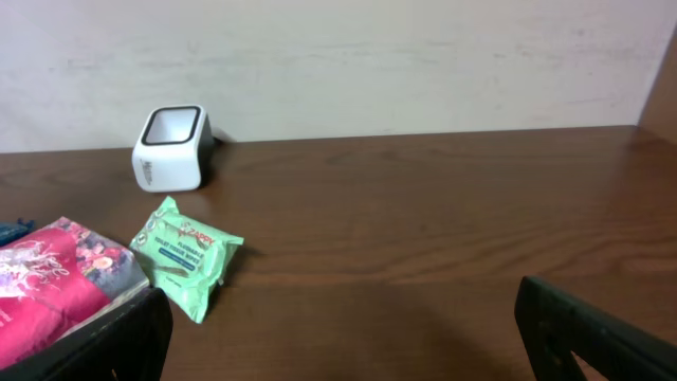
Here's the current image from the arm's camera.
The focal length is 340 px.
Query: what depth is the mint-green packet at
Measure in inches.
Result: approximately 12.2 in
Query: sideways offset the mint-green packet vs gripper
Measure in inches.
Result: left 5.4 in
